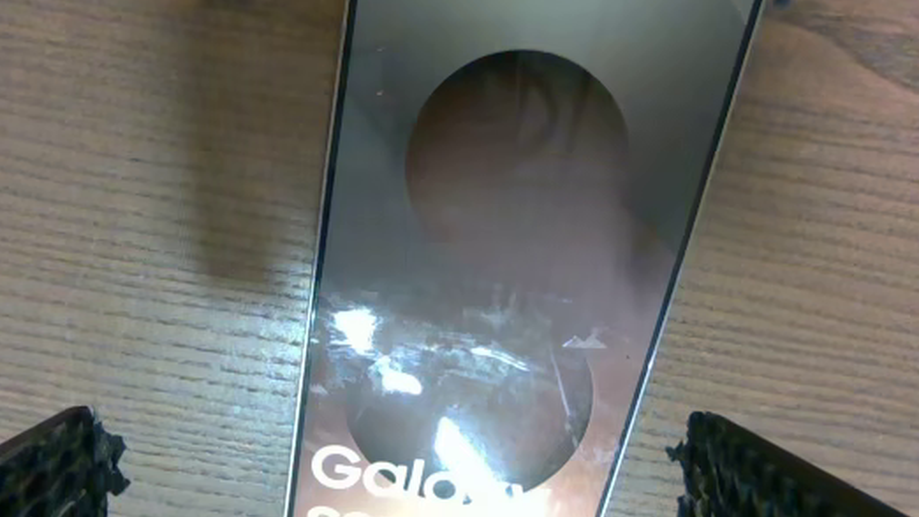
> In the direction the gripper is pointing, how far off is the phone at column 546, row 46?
approximately 0.045 m
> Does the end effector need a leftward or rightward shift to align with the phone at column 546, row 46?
right
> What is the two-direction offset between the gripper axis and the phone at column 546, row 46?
right 0.028 m, up 0.058 m
